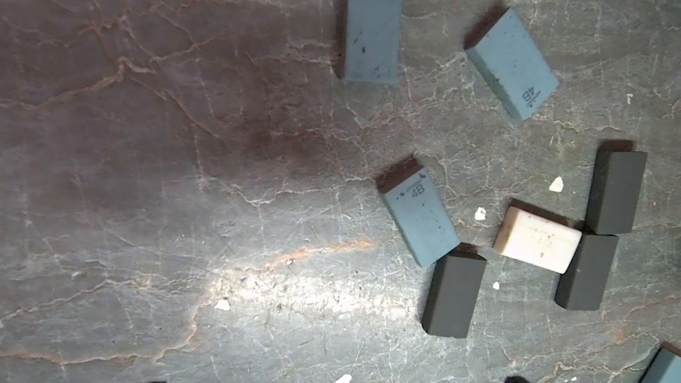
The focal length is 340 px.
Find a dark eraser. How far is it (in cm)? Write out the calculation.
Location: (582, 285)
Edge pixels: (575, 309), (596, 235)
Apparent size = sqrt((596 - 575)**2 + (309 - 235)**2) = 77 px
Real size ~ 4.3 cm
Distance = focal length * real size / apparent size = 340 * 4.3 / 77 = 19.0 cm
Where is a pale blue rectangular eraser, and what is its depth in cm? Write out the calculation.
Location: (505, 54)
Edge pixels: (488, 30), (540, 104)
Apparent size = sqrt((540 - 488)**2 + (104 - 30)**2) = 90 px
Real size ~ 4.3 cm
Distance = focal length * real size / apparent size = 340 * 4.3 / 90 = 16.2 cm
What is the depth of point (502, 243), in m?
0.185
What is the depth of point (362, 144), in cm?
16.7
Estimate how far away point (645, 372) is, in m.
0.238
